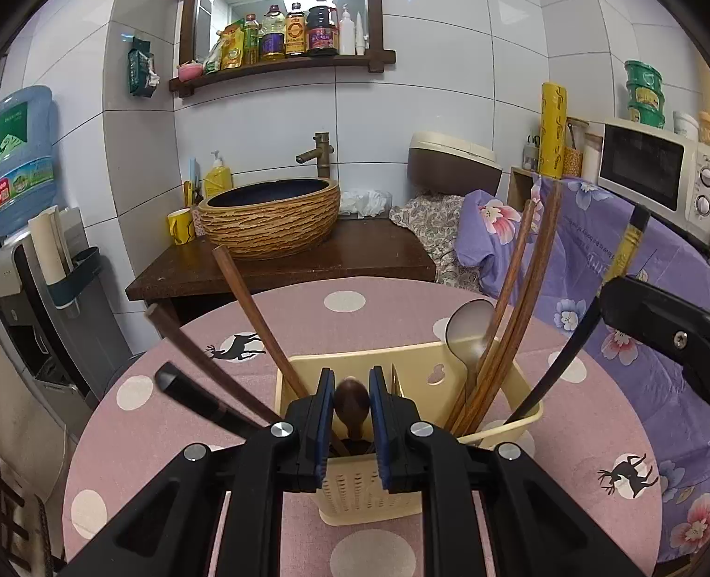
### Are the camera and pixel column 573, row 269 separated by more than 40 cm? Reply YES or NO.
YES

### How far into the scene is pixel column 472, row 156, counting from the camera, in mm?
726

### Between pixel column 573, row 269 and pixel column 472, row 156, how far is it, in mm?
449

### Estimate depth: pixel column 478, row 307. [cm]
15.5

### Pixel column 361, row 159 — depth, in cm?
92.2

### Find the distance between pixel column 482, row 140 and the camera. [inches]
35.5

